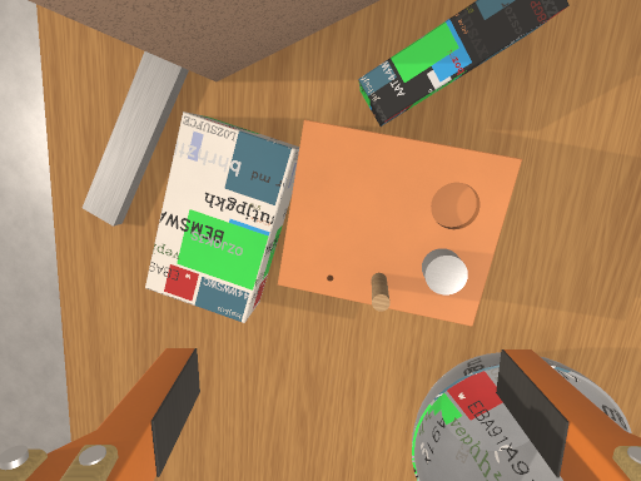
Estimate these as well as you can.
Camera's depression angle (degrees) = 75
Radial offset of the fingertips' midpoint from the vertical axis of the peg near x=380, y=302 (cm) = 2.0
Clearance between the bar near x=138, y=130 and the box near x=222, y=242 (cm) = 2.8
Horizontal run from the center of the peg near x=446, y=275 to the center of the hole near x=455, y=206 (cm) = 3.9
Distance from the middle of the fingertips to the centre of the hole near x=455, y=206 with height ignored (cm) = 6.6
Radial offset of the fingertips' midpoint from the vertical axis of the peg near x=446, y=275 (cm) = 5.1
